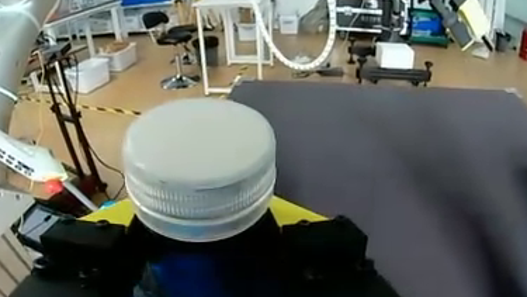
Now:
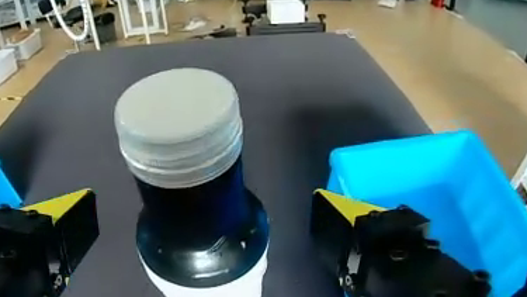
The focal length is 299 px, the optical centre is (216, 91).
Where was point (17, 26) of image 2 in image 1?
[111, 36]
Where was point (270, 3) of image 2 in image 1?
[380, 46]
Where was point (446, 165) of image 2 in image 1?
out of view
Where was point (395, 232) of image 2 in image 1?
on the gripper
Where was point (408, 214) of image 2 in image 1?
on the gripper
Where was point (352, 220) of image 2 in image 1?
on the gripper
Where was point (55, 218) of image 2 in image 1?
on the gripper
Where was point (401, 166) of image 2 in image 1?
out of view
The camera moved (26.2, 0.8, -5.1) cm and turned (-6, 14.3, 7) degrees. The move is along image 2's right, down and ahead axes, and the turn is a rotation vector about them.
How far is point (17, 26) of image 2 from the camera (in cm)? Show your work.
Same point in image 1: (111, 36)
Lens distortion: too large to triangulate
Estimated depth ≈ 410.8 cm
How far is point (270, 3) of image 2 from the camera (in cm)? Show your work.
Same point in image 1: (380, 46)
Lens distortion: too large to triangulate
Estimated depth ≈ 241.2 cm
